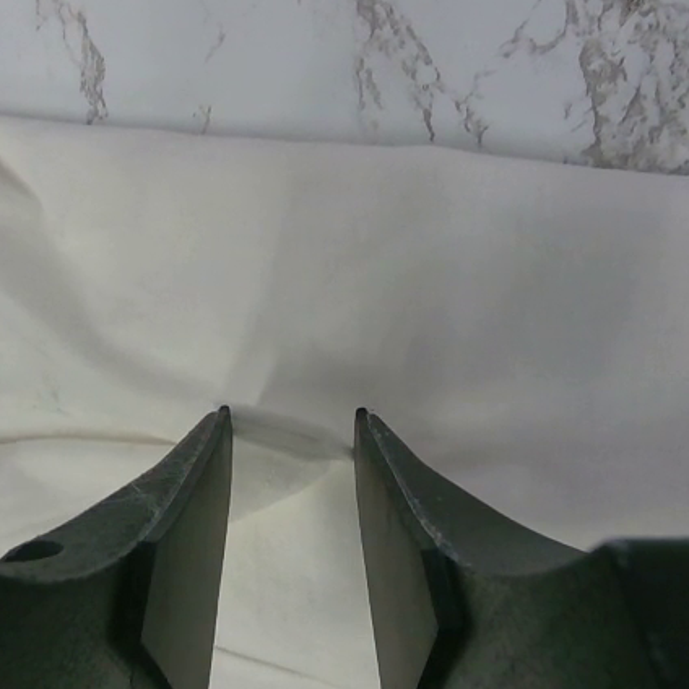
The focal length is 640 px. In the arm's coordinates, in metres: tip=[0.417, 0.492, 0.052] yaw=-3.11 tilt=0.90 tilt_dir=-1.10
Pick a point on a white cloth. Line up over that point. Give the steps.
White cloth: pixel (589, 342)
Going straight down, the gripper lands at: (329, 412)
Offset right in the picture ≈ 0.062 m
Offset up in the picture ≈ 0.021 m
Picture right, in the arm's axes = (cos(yaw), sin(yaw)) = (cos(-3.11), sin(-3.11)) = (-1.000, -0.032)
Picture up, in the arm's axes = (-sin(yaw), cos(yaw)) = (0.032, -1.000)
Move = offset right × picture right + offset up × picture up = 0.062 × (-1.000, -0.032) + 0.021 × (0.032, -1.000) = (-0.061, -0.023) m
Target = tip + move = (0.417, 0.492) + (-0.061, -0.023) = (0.356, 0.469) m
Distance to move = √((-0.061)² + (-0.023)²) = 0.065 m
Lined up before moving (within 0.02 m)? 0.065 ≥ 0.02, so no
